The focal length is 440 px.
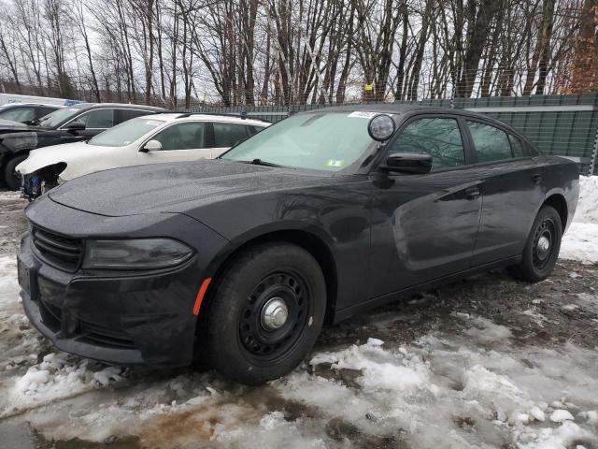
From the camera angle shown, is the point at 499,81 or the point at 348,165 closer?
the point at 348,165

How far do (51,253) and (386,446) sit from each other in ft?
5.90

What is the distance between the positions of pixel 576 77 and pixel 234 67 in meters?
18.3

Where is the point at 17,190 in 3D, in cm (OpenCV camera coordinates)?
(-501, -61, 789)

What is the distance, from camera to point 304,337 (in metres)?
2.47

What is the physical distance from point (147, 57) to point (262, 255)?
3140 cm

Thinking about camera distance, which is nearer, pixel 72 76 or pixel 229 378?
pixel 229 378

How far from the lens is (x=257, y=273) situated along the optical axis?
217 cm

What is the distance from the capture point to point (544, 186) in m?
4.02

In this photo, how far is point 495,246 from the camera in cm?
360

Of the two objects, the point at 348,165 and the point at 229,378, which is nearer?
the point at 229,378

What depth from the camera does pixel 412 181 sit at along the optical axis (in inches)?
114

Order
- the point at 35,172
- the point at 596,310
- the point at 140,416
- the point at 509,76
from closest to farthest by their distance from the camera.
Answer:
the point at 140,416 → the point at 596,310 → the point at 35,172 → the point at 509,76

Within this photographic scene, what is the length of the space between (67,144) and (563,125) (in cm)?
906

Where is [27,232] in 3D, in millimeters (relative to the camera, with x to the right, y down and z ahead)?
(-1579, 46, 2580)

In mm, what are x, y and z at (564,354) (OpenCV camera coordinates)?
(1720, 844, 2871)

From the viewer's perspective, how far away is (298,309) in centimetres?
243

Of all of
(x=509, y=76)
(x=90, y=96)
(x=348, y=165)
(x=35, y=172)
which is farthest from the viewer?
(x=90, y=96)

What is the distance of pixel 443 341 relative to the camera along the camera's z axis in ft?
9.70

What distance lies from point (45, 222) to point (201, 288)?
903 millimetres

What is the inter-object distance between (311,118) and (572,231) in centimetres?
460

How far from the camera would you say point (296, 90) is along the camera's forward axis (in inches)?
829

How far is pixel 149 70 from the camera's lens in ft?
96.0
